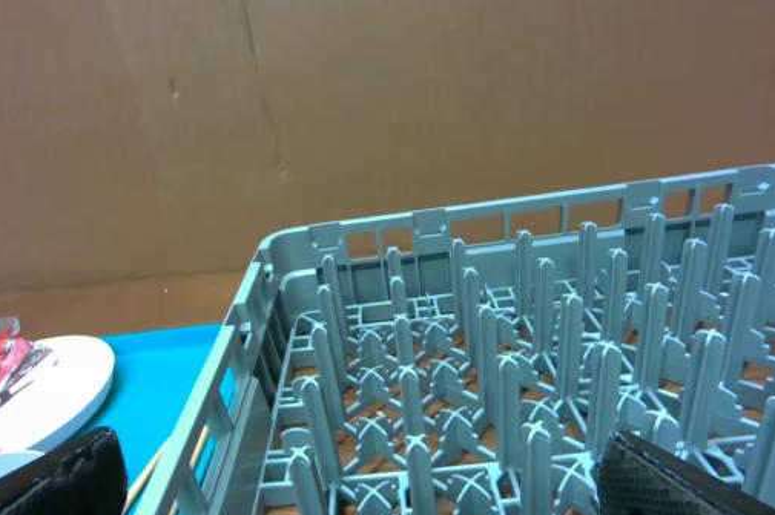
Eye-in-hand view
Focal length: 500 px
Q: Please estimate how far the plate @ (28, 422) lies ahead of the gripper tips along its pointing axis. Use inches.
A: 10 in.
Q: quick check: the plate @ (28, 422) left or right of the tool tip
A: Left.
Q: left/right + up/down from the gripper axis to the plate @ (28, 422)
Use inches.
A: 11 in to the left, 9 in down.
